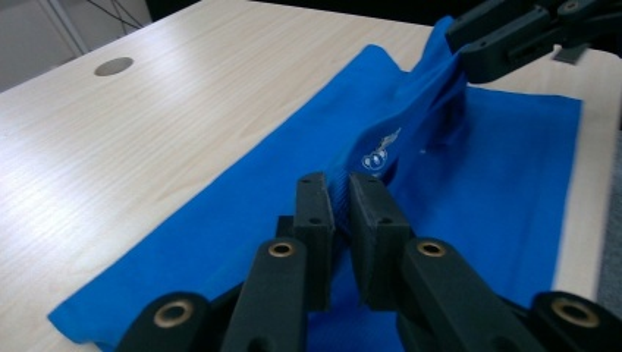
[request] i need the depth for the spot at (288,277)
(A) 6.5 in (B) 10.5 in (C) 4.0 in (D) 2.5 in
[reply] D
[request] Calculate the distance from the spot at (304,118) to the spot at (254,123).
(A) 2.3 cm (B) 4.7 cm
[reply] B
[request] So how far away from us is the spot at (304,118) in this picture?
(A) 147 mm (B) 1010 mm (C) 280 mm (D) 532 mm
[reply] C
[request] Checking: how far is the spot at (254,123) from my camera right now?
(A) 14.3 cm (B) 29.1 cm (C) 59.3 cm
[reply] B
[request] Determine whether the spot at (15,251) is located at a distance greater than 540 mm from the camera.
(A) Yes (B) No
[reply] B
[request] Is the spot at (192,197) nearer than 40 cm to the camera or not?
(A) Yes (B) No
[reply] A
